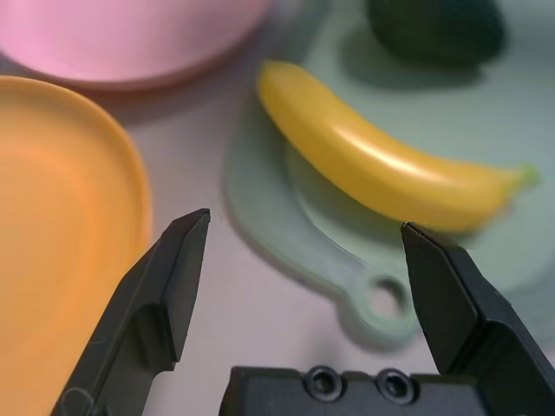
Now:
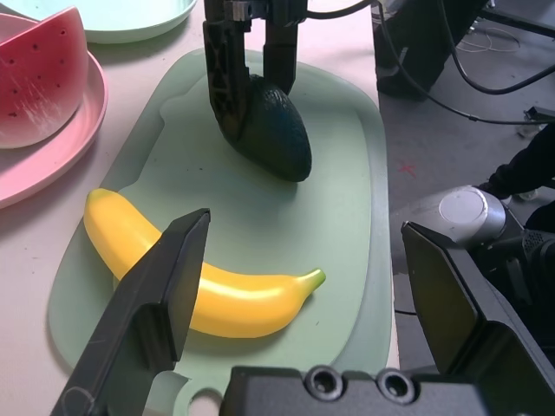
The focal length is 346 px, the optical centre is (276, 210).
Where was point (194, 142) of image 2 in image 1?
[359, 31]
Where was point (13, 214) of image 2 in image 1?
[184, 94]
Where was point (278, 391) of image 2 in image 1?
on the gripper
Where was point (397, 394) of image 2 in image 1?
on the gripper
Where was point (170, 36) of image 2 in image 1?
out of view
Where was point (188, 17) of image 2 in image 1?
out of view
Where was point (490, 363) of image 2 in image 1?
on the gripper
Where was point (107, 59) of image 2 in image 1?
out of view
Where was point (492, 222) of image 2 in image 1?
out of view
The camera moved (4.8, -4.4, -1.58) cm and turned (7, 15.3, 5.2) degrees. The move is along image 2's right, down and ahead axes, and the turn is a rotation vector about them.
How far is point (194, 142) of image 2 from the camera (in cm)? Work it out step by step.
Same point in image 1: (359, 31)
Lens distortion: small
With the camera's turn undone = (359, 31) rotated by (-7, -15.3, -5.2) degrees = (250, 83)
Shift in y = 83 - 142 = -59 px
Pixels from centre = 83 - 210 = -127 px
Depth = (focal length · move down - pixels from centre · move ahead) / shift = (346 · (-4.4) - (-127) · (-1.58)) / (-59) = (-1522.4 - 200.66) / (-59) = -1723.06 / (-59) = 29.2 cm
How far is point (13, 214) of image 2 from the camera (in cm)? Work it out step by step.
Same point in image 1: (184, 94)
Lens distortion: small
With the camera's turn undone = (184, 94) rotated by (-7, -15.3, -5.2) degrees = (70, 143)
Shift in y = 143 - 214 = -71 px
Pixels from centre = 143 - 210 = -67 px
Depth = (focal length · move down - pixels from centre · move ahead) / shift = (346 · (-4.4) - (-67) · (-1.58)) / (-71) = (-1522.4 - 105.86) / (-71) = -1628.26 / (-71) = 22.9 cm
